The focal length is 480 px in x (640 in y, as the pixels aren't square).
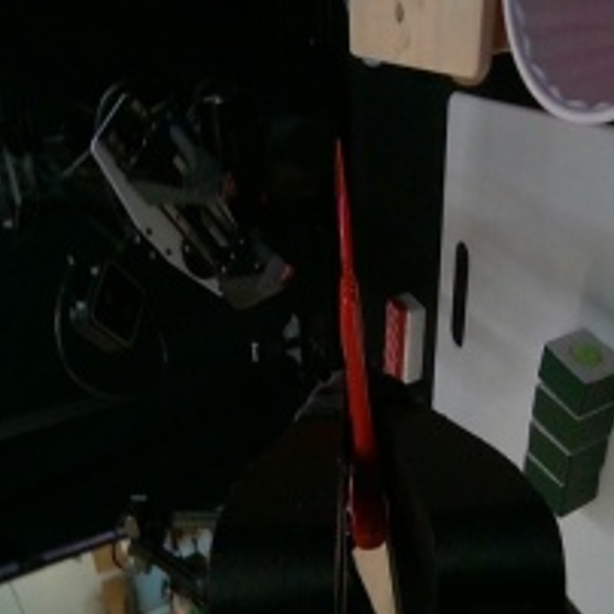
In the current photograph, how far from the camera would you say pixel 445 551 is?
0.069 meters

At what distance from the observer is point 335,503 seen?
0.257 ft

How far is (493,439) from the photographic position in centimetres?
44.2

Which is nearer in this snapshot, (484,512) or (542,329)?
(484,512)

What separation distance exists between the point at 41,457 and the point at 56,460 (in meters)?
0.022

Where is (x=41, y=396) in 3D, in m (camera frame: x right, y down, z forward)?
(-0.413, 0.105, 0.757)

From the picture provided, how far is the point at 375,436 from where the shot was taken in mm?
111

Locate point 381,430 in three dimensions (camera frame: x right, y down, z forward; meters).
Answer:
(0.018, 0.022, 0.111)

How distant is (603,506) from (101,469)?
753 millimetres

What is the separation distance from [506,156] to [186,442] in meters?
0.675

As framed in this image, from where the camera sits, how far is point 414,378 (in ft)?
1.830

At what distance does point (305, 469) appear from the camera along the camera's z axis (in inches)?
3.47

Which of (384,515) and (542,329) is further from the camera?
(542,329)

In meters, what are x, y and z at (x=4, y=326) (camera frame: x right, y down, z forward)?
(-0.441, 0.022, 0.718)

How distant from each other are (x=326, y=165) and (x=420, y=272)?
218 millimetres

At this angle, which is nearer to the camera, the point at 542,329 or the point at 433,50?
the point at 433,50

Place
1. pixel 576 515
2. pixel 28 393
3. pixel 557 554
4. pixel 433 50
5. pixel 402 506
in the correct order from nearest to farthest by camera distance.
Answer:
pixel 557 554 → pixel 402 506 → pixel 433 50 → pixel 576 515 → pixel 28 393

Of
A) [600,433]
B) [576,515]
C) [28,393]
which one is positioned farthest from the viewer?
[28,393]

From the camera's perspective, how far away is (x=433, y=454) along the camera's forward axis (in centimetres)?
9.0

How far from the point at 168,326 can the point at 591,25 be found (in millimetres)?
704

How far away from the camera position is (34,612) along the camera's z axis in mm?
3138

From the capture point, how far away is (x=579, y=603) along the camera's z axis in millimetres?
360

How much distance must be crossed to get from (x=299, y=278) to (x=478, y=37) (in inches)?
26.68
